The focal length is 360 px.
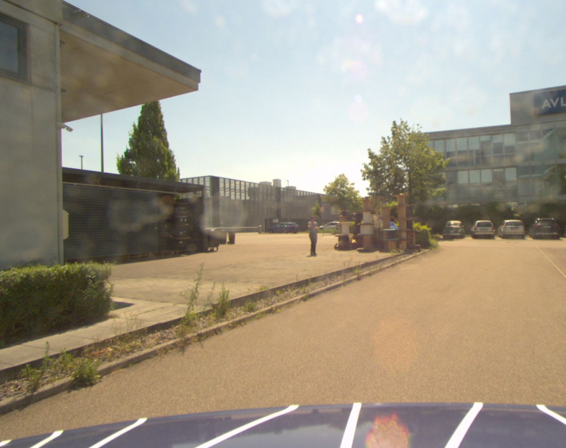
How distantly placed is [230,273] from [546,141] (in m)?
36.7

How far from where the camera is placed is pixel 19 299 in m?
5.17

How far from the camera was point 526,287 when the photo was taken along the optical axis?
7.85m

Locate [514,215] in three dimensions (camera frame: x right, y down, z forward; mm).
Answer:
(21442, -807, 29493)

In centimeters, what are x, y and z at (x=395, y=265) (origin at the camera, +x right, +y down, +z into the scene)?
(427, 155, 1285)

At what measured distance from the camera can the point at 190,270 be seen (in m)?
13.4

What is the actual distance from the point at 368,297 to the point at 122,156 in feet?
64.4

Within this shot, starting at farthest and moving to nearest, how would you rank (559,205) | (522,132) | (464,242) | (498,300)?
(522,132), (559,205), (464,242), (498,300)

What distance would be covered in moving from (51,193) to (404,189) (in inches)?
996

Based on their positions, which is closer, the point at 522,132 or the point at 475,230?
the point at 475,230

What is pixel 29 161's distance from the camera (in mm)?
6481

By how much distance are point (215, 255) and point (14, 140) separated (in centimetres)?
1288

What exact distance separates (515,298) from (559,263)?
724 centimetres

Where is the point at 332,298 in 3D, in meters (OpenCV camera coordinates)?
(1.21, 1.72, 8.18)

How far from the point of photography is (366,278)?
10.7 metres

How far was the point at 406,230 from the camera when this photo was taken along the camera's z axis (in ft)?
56.5

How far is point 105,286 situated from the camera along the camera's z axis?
605 cm

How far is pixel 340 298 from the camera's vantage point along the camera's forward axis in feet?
26.9

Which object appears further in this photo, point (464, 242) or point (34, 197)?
point (464, 242)

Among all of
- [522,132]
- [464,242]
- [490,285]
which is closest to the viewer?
[490,285]

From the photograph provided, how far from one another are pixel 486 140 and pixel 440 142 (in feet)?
15.7

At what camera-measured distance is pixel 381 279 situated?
1050 centimetres

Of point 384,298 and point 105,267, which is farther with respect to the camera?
point 105,267
